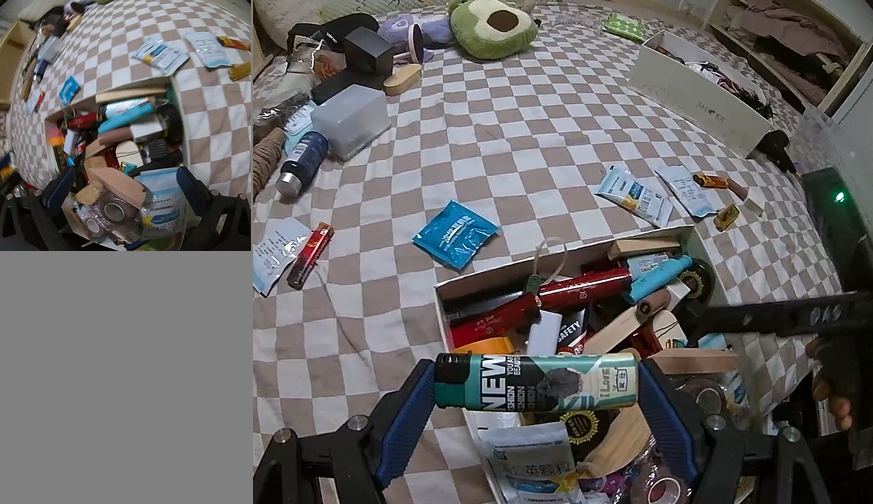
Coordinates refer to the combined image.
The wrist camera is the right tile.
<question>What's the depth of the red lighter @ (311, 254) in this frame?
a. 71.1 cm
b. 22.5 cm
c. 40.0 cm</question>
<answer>b. 22.5 cm</answer>
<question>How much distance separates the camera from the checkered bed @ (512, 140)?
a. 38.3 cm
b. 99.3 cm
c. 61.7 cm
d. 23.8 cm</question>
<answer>a. 38.3 cm</answer>
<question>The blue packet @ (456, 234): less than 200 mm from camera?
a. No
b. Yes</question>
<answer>a. No</answer>
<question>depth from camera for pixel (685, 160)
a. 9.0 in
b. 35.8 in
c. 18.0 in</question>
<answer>c. 18.0 in</answer>
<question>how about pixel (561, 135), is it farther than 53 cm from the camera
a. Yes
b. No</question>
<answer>b. No</answer>
